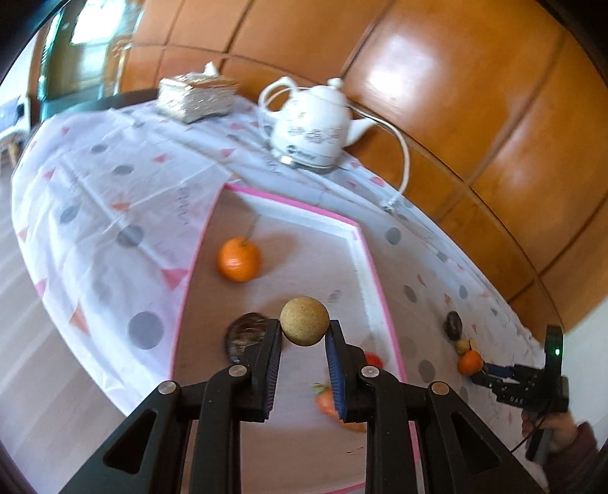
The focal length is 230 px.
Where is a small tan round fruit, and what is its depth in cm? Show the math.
Location: (304, 321)
Edges: (304, 296), (304, 346)
Apparent span = 346 - 296 = 50 px
True span ≈ 2.4 cm
Depth = focal length · true span / apparent span = 230 · 2.4 / 50 = 11.0 cm
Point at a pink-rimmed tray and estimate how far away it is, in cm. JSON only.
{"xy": [364, 262], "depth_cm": 28.1}
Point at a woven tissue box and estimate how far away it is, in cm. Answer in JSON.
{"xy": [195, 97], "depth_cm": 36.2}
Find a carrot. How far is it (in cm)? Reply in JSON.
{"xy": [326, 402], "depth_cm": 15.4}
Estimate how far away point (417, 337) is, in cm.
27.0
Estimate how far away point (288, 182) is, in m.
0.36
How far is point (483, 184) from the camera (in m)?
0.41
